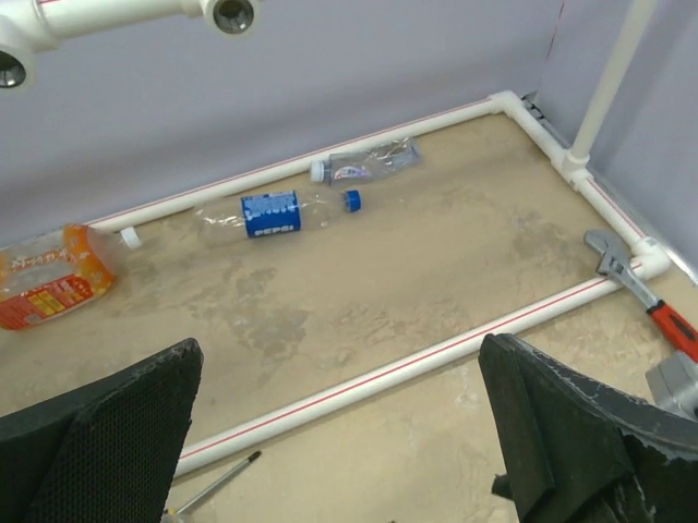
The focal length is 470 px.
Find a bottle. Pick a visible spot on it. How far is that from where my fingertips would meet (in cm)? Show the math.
Where the fingertips would meet: at (350, 341), depth: about 14.8 cm
Bottle: at (263, 215), depth: about 64.9 cm
Ahead = object depth - fingertip depth = 64.9 - 14.8 = 50.1 cm
Right of the fingertips: about -14.5 cm
Down from the fingertips: about -9.1 cm
Straight-line distance = sqrt(ahead^2 + right^2 + down^2) = sqrt(50.1^2 + (-14.5)^2 + (-9.1)^2) = 52.9 cm
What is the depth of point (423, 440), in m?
0.522
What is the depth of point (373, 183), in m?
0.740
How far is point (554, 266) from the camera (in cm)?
64.6
